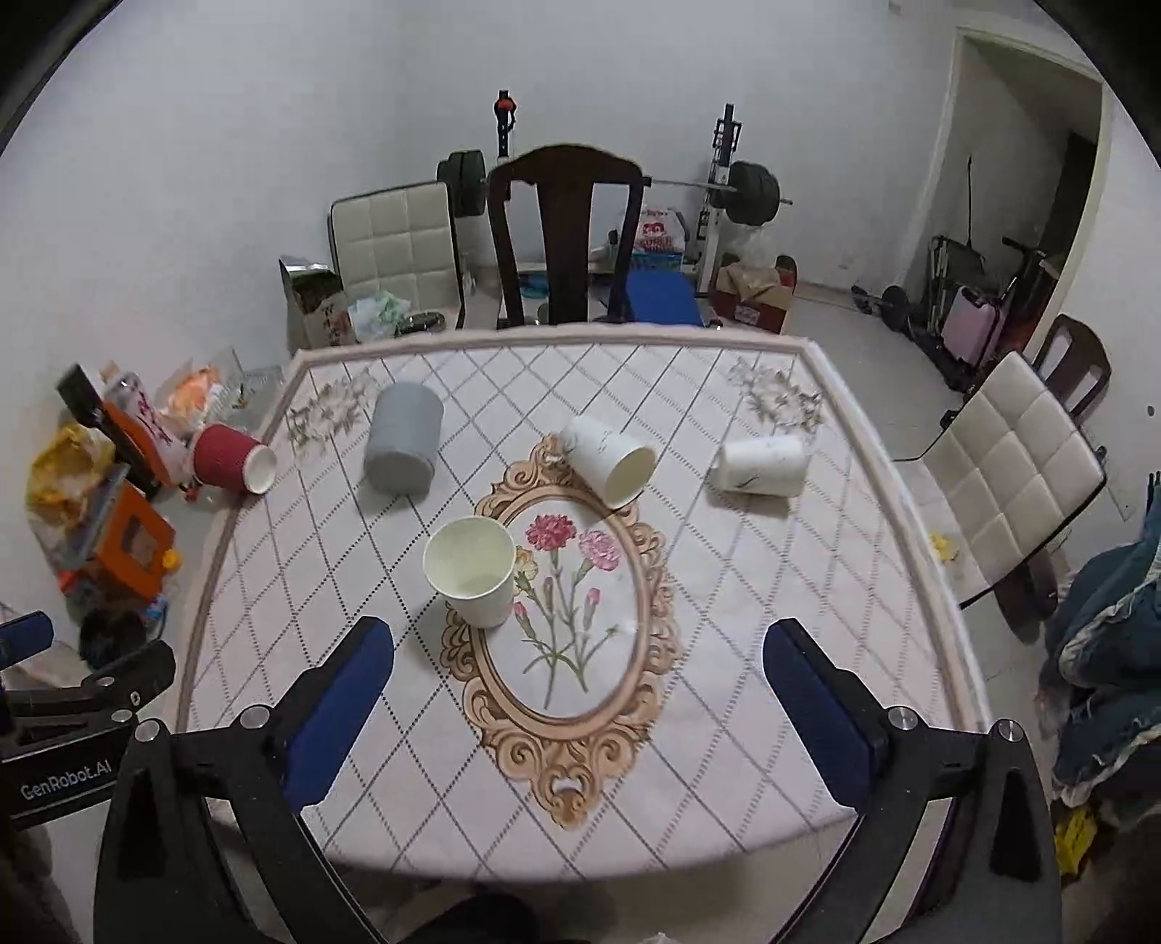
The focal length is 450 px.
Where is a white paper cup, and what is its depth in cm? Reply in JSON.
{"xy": [610, 460], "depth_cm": 43.1}
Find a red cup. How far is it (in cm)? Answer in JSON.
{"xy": [231, 460], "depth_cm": 43.1}
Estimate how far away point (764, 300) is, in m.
1.916
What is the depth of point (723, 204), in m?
1.707
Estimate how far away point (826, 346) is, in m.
2.042
